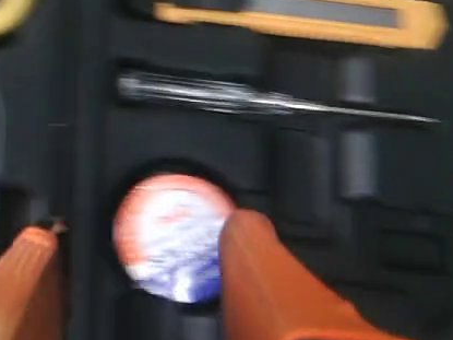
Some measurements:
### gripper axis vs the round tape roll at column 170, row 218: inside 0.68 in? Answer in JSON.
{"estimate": false}

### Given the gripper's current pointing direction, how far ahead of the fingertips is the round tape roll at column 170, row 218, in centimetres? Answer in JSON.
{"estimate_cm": 7.7}

